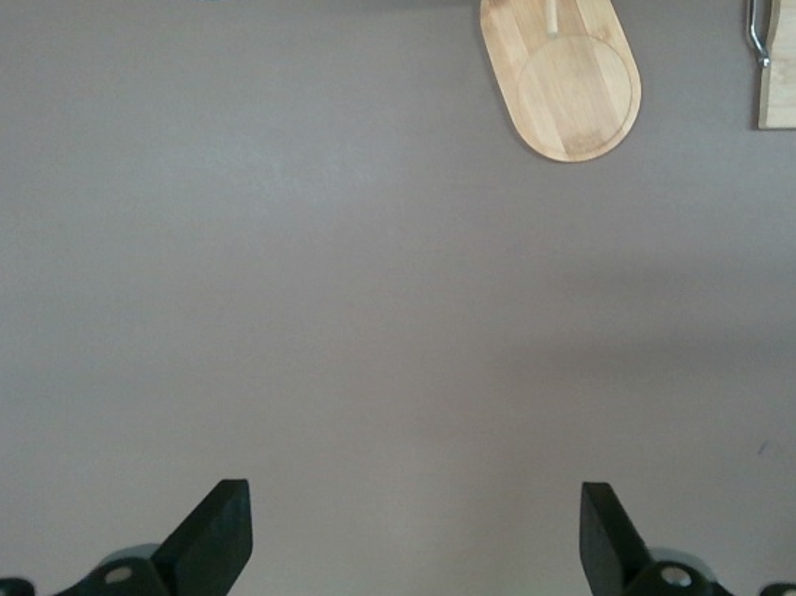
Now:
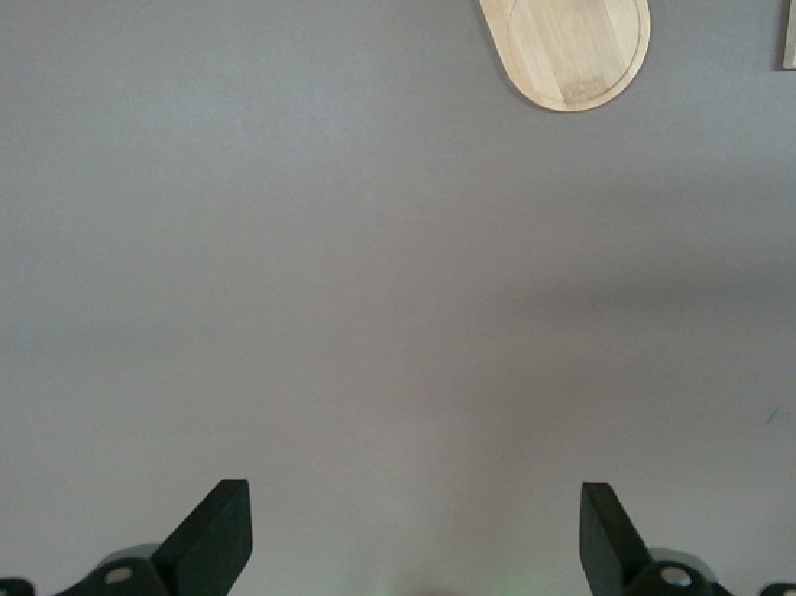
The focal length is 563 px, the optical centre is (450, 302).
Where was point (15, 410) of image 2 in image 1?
[48, 426]
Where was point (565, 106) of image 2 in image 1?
[566, 156]
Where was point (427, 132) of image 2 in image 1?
[444, 177]
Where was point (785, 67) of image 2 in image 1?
[759, 127]
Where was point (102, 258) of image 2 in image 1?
[144, 284]
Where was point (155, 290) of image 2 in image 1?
[190, 314]
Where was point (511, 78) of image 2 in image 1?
[519, 131]
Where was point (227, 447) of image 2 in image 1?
[246, 467]
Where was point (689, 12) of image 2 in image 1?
[674, 79]
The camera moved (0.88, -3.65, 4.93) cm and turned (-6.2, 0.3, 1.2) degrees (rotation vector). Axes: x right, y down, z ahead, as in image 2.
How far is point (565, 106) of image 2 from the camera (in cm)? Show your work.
Match in image 1: (566, 156)
Lens distortion: small
Without the rotation = (566, 156) rotated by (6.2, -0.3, -1.2) degrees = (563, 87)
Disparity in y = 87 - 106 = -19 px
Pixels from centre = 87 - 302 = -215 px
Depth = (focal length * move down - pixels from centre * move ahead) / disparity = (563 * (-3.65) - (-215) * 4.93) / (-19) = (-2054.95 - (-1059.95)) / (-19) = -995 / (-19) = 52.4 cm
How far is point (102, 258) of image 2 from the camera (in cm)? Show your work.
Match in image 1: (144, 284)
Lens distortion: small
Without the rotation = (144, 284) rotated by (6.2, -0.3, -1.2) degrees = (137, 229)
Disparity in x = 137 - 102 = 35 px
Pixels from centre = 137 - 450 = -313 px
Depth = (focal length * move right - pixels from centre * move ahead) / disparity = (563 * 0.88 - (-313) * 4.93) / 35 = (495.44 - (-1543.09)) / 35 = 2038.53 / 35 = 58.2 cm
